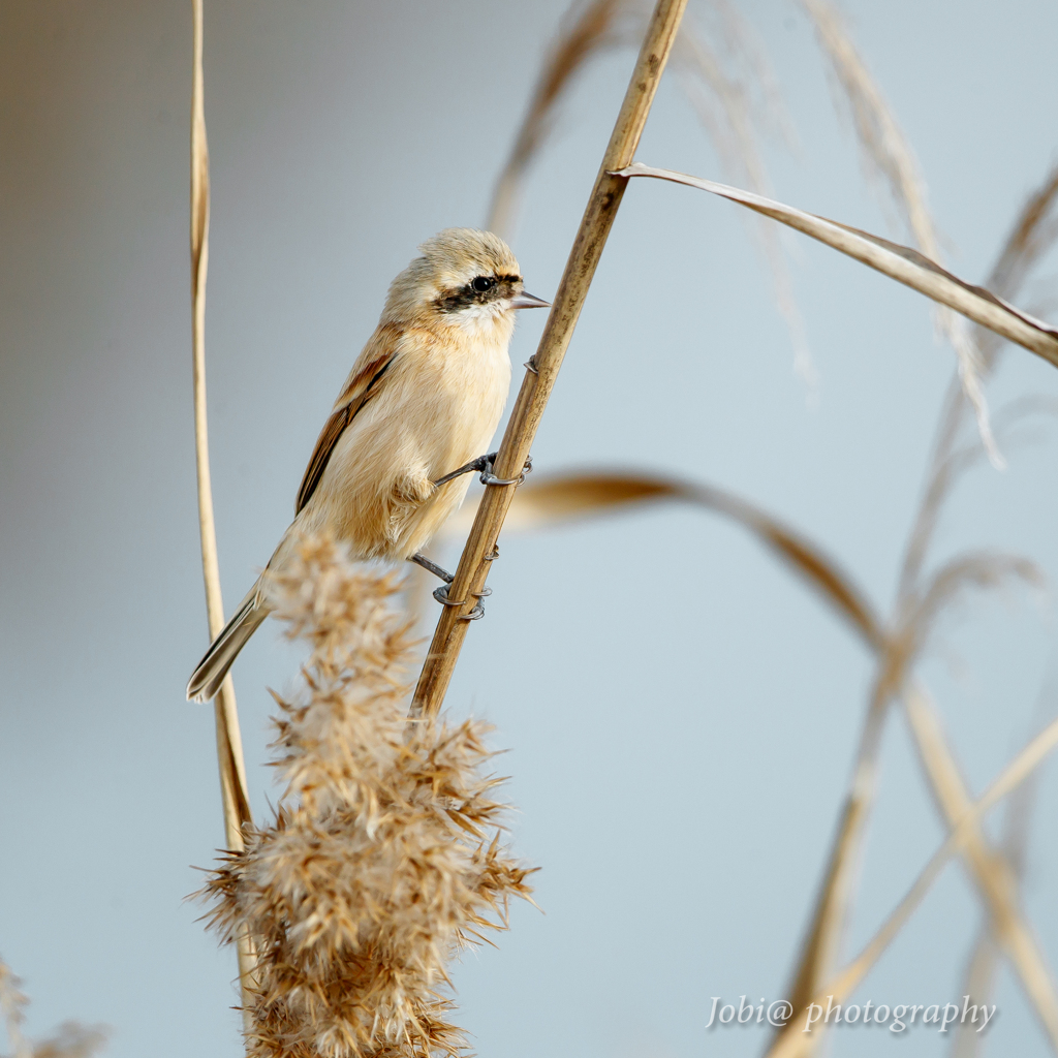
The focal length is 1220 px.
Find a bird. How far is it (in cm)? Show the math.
Location: (403, 422)
Opposite edges: (207, 701), (508, 247)
Span in the image = sqrt((508 - 207)^2 + (701 - 247)^2) = 545 px
True span: about 11.1 cm
Depth = focal length * true span / span in the image = 1220 * 11.1 / 545 = 24.8 cm
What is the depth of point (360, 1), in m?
0.34
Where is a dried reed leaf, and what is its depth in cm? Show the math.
Location: (647, 490)
Opposite edges: (466, 505), (869, 601)
Span in the image = sqrt((869 - 466)^2 + (601 - 505)^2) = 414 px
True span: about 7.2 cm
Depth = focal length * true span / span in the image = 1220 * 7.2 / 414 = 21.2 cm
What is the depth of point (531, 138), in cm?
22.7
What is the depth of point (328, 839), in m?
0.15
